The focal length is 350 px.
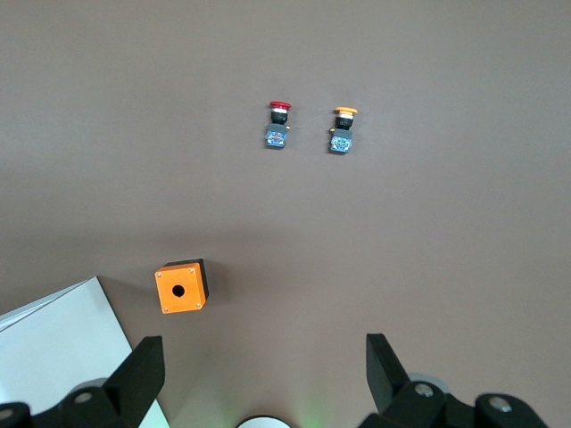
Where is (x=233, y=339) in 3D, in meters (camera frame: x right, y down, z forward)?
(-0.108, 0.246, 0.684)

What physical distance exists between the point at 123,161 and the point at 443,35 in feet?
2.032

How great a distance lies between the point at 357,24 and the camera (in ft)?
1.971

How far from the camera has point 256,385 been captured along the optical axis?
0.698 m

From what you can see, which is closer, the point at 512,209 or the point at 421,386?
the point at 421,386

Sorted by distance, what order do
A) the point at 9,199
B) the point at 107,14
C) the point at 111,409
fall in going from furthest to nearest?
the point at 9,199 → the point at 107,14 → the point at 111,409

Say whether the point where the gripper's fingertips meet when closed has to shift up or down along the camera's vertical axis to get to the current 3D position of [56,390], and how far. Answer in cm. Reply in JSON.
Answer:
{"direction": "down", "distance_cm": 17.8}

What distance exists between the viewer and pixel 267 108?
0.621 metres

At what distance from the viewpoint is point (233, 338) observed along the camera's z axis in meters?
0.684

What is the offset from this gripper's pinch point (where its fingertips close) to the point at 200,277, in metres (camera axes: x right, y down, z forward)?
(-0.147, 0.053, 0.459)

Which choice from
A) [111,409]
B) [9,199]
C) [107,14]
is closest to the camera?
[111,409]

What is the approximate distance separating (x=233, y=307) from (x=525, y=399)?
628mm

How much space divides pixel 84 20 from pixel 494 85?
73.7 centimetres

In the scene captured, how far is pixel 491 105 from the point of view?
0.621m

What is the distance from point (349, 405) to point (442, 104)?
0.616m

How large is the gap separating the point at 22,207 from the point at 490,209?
2.894 ft

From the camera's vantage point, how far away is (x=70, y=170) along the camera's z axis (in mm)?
636

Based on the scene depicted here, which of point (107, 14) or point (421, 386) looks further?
point (107, 14)

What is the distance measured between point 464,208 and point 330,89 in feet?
1.096

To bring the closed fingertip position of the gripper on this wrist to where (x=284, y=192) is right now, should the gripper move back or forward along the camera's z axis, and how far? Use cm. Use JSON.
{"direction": "forward", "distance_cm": 48.0}

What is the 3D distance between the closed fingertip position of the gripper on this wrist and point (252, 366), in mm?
585

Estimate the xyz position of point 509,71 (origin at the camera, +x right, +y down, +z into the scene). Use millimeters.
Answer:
(398, -257, 612)

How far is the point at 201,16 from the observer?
1.963ft

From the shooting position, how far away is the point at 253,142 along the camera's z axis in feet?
2.068

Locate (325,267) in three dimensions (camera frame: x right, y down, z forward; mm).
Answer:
(72, 99, 664)

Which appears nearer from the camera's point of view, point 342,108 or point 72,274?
point 342,108

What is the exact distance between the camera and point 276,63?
610mm
